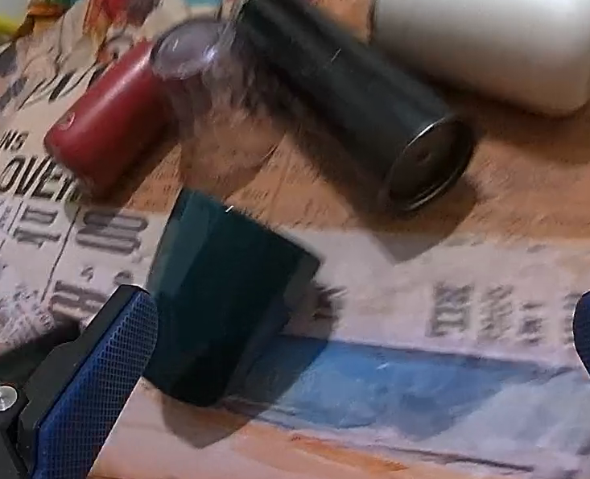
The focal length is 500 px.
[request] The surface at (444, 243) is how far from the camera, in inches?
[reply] Around 10.0 in
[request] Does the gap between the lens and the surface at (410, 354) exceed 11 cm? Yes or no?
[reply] Yes
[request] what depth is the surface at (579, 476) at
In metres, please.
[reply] Around 0.176 m
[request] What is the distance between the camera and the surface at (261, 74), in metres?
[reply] Around 0.298 m
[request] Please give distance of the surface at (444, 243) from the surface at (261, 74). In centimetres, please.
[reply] Around 15.2 cm
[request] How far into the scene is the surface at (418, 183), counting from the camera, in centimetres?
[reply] Around 25.1 cm
